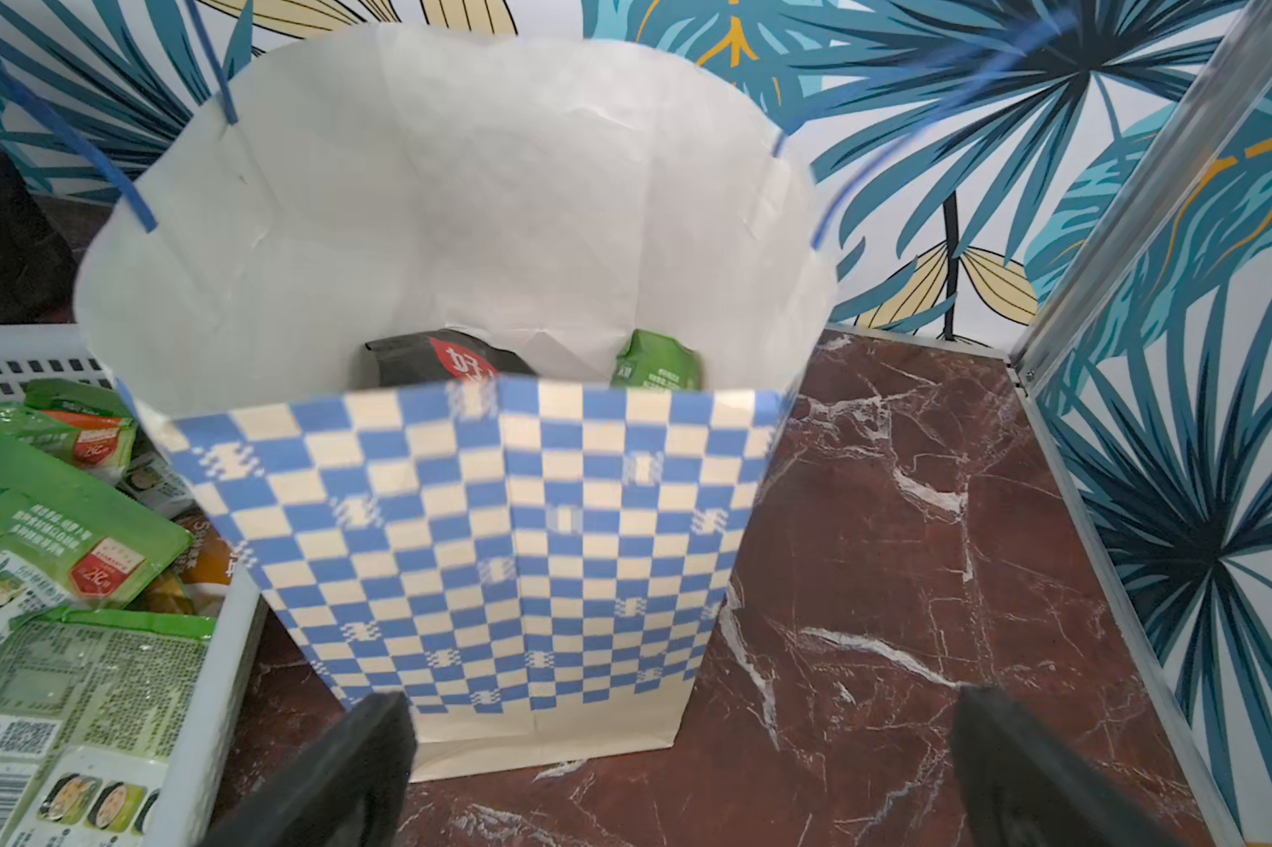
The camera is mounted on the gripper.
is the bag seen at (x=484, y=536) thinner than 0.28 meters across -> Yes
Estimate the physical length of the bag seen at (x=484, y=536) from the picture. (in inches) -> 11.9 inches
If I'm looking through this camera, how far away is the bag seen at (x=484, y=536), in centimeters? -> 18.2 centimeters
